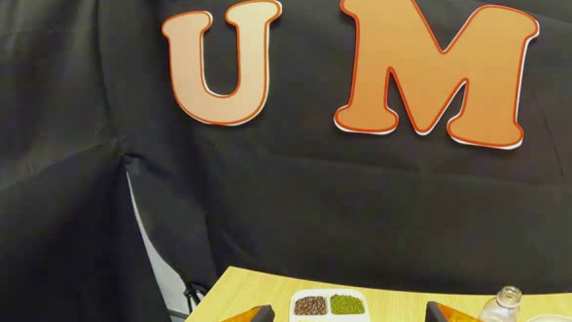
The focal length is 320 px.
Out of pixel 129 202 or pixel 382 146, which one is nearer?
pixel 382 146

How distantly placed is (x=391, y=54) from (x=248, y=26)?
11.67 inches

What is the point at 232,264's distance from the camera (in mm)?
945

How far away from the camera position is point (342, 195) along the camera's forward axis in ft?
2.122

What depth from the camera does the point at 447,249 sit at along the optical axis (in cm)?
59.3

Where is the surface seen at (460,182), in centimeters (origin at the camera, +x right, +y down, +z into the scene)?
(34.0, 4.3, 53.9)

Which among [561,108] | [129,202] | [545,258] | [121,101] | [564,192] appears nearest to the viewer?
[561,108]

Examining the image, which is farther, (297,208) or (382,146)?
(297,208)

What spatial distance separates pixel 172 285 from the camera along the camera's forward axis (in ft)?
3.463

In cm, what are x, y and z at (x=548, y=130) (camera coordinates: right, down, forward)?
(49.4, -8.1, 43.9)

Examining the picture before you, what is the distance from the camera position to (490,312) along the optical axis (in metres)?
0.334

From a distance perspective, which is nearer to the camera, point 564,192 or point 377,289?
point 564,192

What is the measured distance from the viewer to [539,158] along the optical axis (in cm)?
46.1

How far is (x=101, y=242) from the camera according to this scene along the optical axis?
2.532ft

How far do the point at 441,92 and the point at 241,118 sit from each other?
41.9 centimetres

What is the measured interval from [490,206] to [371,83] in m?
0.375

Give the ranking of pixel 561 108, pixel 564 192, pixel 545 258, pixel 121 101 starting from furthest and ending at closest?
pixel 121 101 > pixel 545 258 > pixel 564 192 > pixel 561 108

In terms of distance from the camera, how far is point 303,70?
58.3cm

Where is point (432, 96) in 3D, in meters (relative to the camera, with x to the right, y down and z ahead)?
(0.257, -0.137, 0.505)

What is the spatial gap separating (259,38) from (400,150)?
0.381 meters

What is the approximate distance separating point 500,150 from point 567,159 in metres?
0.163

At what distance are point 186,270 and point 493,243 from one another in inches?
39.13

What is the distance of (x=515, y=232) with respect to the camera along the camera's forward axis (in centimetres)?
52.2
